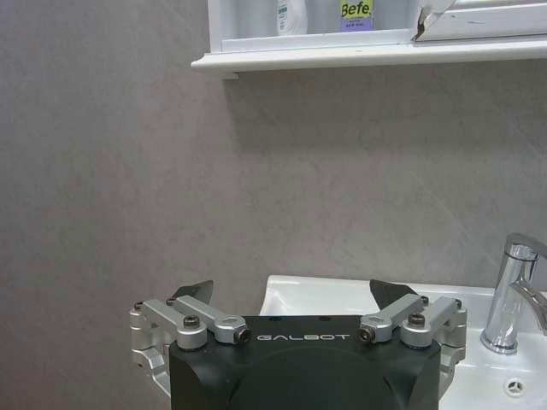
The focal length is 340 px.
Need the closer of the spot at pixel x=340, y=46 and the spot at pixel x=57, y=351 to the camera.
The spot at pixel x=340, y=46.
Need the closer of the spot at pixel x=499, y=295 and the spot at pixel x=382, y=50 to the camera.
The spot at pixel x=382, y=50.
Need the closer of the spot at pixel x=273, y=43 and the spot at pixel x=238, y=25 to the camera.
The spot at pixel x=273, y=43.
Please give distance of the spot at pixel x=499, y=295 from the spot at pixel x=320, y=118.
39.6 centimetres.
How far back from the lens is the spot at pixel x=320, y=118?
56.2 centimetres.
